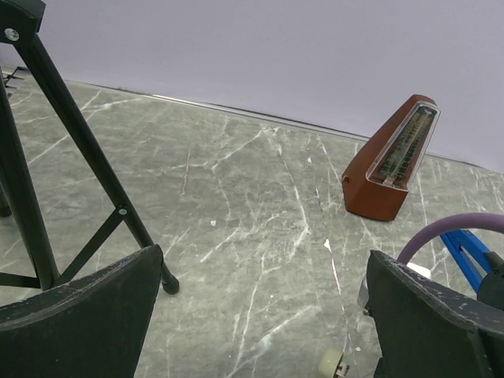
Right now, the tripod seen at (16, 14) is 6.6 inches from the gripper tips.
